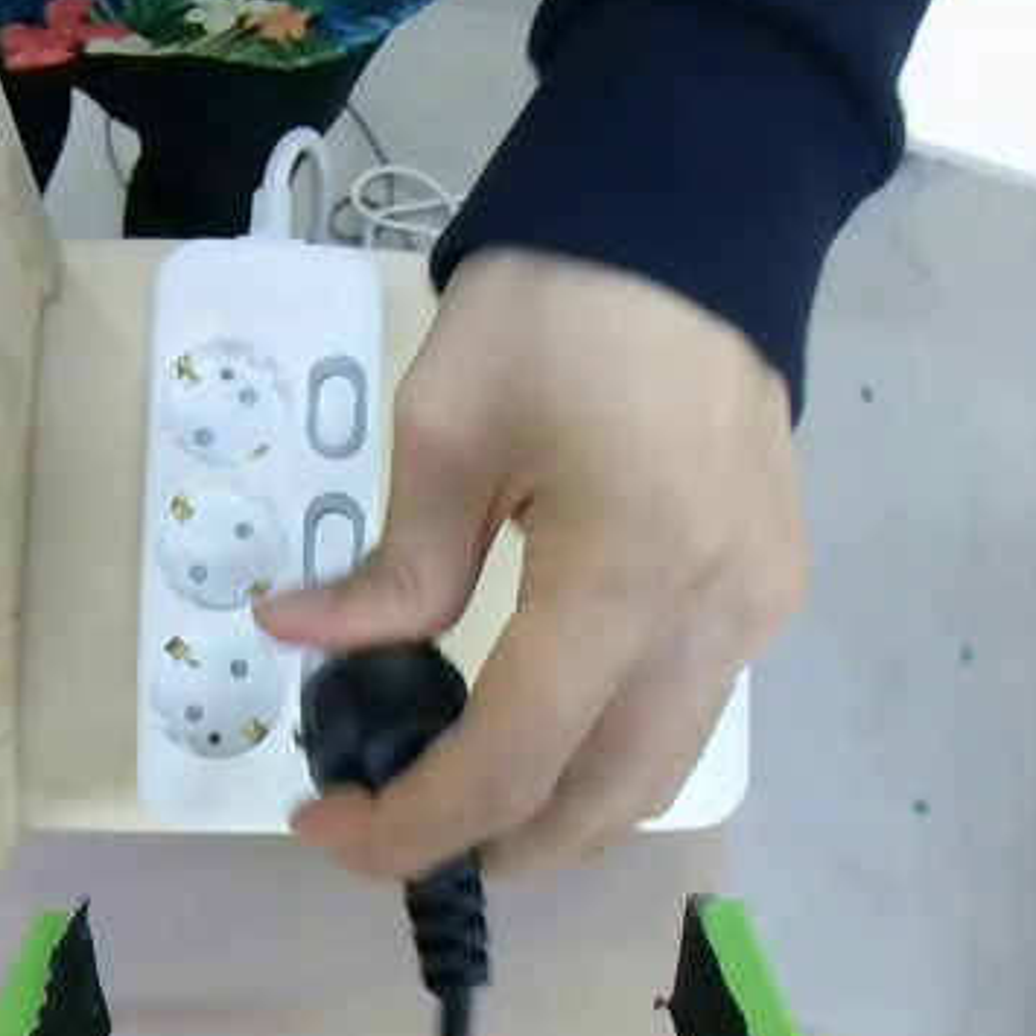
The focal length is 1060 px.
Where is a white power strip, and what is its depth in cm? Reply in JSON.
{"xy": [264, 474], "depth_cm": 30.6}
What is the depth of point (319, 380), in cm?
30.9
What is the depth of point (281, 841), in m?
0.39
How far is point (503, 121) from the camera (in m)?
1.37
